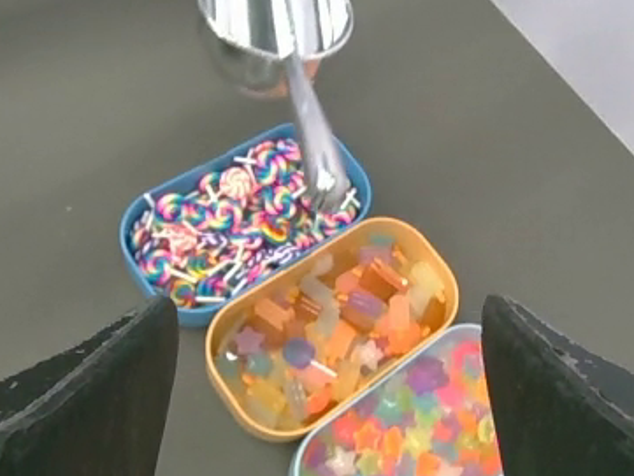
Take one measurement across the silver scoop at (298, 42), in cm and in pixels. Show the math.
Physical size: about 5.3 cm
Edge pixels: (216, 62), (350, 31)
Size in the image = sqrt((350 - 216)^2 + (62 - 31)^2) = 138 px
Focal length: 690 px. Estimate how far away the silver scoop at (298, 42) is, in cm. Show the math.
Distance from the camera = focal length * physical size / size in the image = 690 * 5.3 / 138 = 26.5 cm
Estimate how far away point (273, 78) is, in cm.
24.6
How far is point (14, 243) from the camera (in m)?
0.500
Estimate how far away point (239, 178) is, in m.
0.527
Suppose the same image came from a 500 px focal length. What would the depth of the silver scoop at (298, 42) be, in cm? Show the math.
Distance from the camera = focal length * physical size / size in the image = 500 * 5.3 / 138 = 19.2 cm
